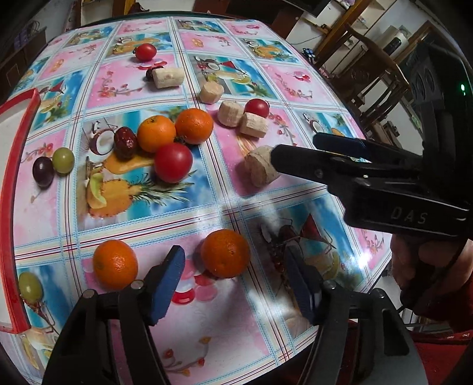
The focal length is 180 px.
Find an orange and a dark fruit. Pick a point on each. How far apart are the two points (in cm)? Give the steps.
Orange: at (224, 250), depth: about 11.9 cm
Dark fruit: at (125, 141), depth: about 13.1 cm
Difference in the image plane: about 12.1 cm
Depth difference = 13.1 - 11.9 = 1.2 cm
Distance = sqrt(difference in the image plane^2 + depth difference^2) = sqrt(12.1^2 + 1.2^2) = 12.2 cm
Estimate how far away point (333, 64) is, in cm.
157.5
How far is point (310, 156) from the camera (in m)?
0.097
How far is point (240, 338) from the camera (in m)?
0.117
